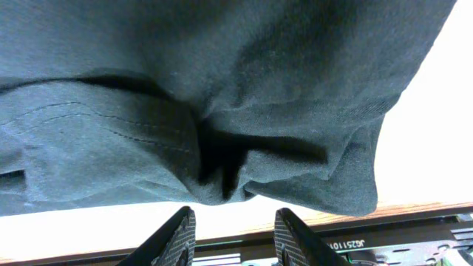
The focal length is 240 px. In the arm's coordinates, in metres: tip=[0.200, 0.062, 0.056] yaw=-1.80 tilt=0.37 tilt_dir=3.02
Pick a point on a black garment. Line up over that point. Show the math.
Black garment: at (212, 103)
Going straight down, the gripper lands at: (231, 149)
Error right in the image ≈ -0.008 m
Error up in the image ≈ 0.028 m
Image right, in the arm's axes = (cos(yaw), sin(yaw)) = (cos(-1.80), sin(-1.80)) = (-0.227, -0.974)
Image up, in the arm's axes = (-sin(yaw), cos(yaw)) = (0.974, -0.227)
Move = error right × image right + error up × image up = -0.008 × (-0.227, -0.974) + 0.028 × (0.974, -0.227) = (0.029, 0.001) m
Target = tip + move = (0.200, 0.062) + (0.029, 0.001) = (0.229, 0.063) m
Length of the move = √(0.029² + 0.001²) = 0.029 m
Lined up to begin with (within 0.02 m)? 0.029 ≥ 0.02, so no
